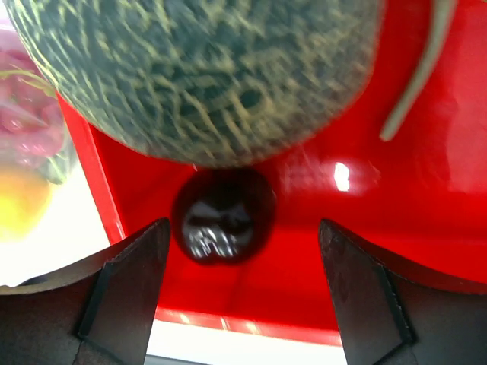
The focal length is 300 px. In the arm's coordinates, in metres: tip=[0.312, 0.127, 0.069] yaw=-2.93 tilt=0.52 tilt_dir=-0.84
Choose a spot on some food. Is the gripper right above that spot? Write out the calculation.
Food: at (26, 192)
Going straight down, the gripper lands at: (250, 212)
Gap right in the picture ~ -0.171 m
Gap up in the picture ~ -0.010 m (as if seen from straight overhead; perspective puts the point's pixel above the landing spot)
Picture right, in the arm's axes = (cos(yaw), sin(yaw)) = (cos(-2.93), sin(-2.93)) = (-0.978, -0.210)
Picture up, in the arm's axes = (-sin(yaw), cos(yaw)) = (0.210, -0.978)
Move = gap right * picture right + gap up * picture up = -0.171 * (-0.978, -0.210) + (-0.010) * (0.210, -0.978) = (0.165, 0.046) m
New position = tip + move = (0.312, 0.127) + (0.165, 0.046) = (0.477, 0.173) m
Distance to move = sqrt(0.165**2 + 0.046**2) = 0.171 m
Lined up (within 0.02 m)? 0.171 >= 0.02, so no
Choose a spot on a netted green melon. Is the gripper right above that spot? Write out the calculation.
Netted green melon: at (207, 83)
Going straight down, the gripper lands at: (250, 212)
Gap right in the picture ~ 0.012 m (as if seen from straight overhead; perspective puts the point's pixel left of the landing spot)
Gap up in the picture ~ 0.073 m
Picture right, in the arm's axes = (cos(yaw), sin(yaw)) = (cos(-2.93), sin(-2.93)) = (-0.978, -0.210)
Picture up, in the arm's axes = (-sin(yaw), cos(yaw)) = (0.210, -0.978)
Move = gap right * picture right + gap up * picture up = 0.012 * (-0.978, -0.210) + 0.073 * (0.210, -0.978) = (0.004, -0.074) m
New position = tip + move = (0.312, 0.127) + (0.004, -0.074) = (0.316, 0.053) m
Distance to move = sqrt(0.004**2 + (-0.074)**2) = 0.074 m
Lined up (within 0.02 m)? 0.074 >= 0.02, so no
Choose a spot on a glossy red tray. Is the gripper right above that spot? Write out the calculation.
Glossy red tray: at (409, 193)
Going straight down, the gripper lands at: (250, 212)
Gap right in the picture ~ 0.087 m
Gap up in the picture ~ 0.001 m
Picture right, in the arm's axes = (cos(yaw), sin(yaw)) = (cos(-2.93), sin(-2.93)) = (-0.978, -0.210)
Picture up, in the arm's axes = (-sin(yaw), cos(yaw)) = (0.210, -0.978)
Move = gap right * picture right + gap up * picture up = 0.087 * (-0.978, -0.210) + 0.001 * (0.210, -0.978) = (-0.085, -0.019) m
New position = tip + move = (0.312, 0.127) + (-0.085, -0.019) = (0.227, 0.108) m
Distance to move = sqrt((-0.085)**2 + (-0.019)**2) = 0.087 m
Lined up (within 0.02 m)? 0.087 >= 0.02, so no
